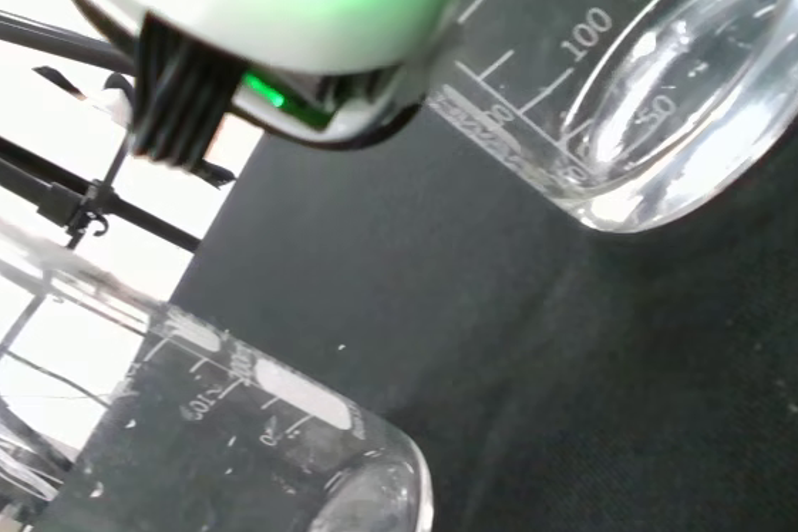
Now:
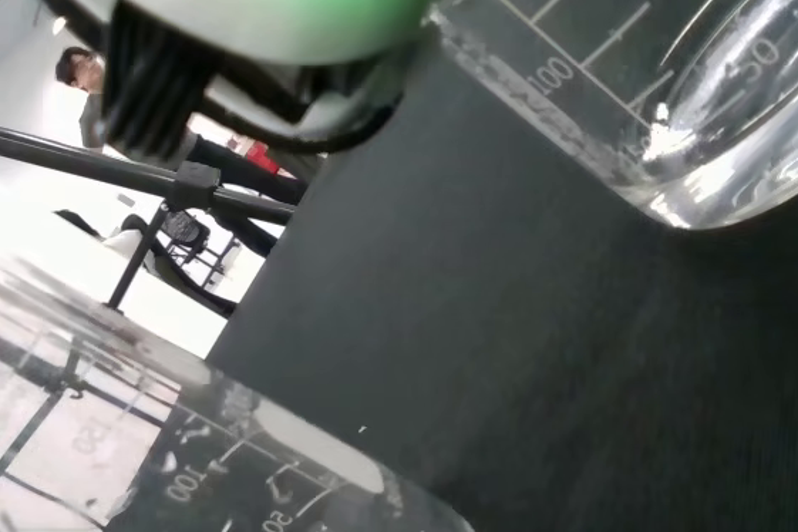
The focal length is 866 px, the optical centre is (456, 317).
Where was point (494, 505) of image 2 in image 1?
[438, 430]
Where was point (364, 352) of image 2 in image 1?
[345, 273]
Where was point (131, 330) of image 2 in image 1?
[164, 304]
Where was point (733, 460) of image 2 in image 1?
[596, 420]
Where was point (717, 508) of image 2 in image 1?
[581, 454]
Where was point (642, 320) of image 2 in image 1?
[557, 297]
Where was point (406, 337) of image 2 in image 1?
[381, 268]
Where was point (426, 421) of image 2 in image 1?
[392, 350]
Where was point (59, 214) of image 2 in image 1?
[42, 72]
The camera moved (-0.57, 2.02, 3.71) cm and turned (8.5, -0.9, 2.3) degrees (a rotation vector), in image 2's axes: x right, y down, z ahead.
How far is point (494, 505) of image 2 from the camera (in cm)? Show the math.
In image 1: (438, 430)
Lens distortion: small
With the camera's turn undone = (438, 430) rotated by (-8.5, 0.9, -2.3) degrees = (459, 565)
Shift in y = 565 - 505 = 60 px
Pixels from centre = 565 - 317 = 248 px
Depth = (focal length × move down - pixels from centre × move ahead) / shift = (866 × 2.02 - 248 × 3.71) / 60 = (1749.32 - 920.08) / 60 = 829.24 / 60 = 13.8 cm
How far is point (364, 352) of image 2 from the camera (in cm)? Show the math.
In image 1: (345, 273)
Lens distortion: small
With the camera's turn undone = (345, 273) rotated by (-8.5, 0.9, -2.3) degrees = (359, 406)
Shift in y = 406 - 352 = 54 px
Pixels from centre = 406 - 317 = 89 px
Depth = (focal length × move down - pixels from centre × move ahead) / shift = (866 × 2.02 - 89 × 3.71) / 54 = (1749.32 - 330.19) / 54 = 1419.13 / 54 = 26.3 cm
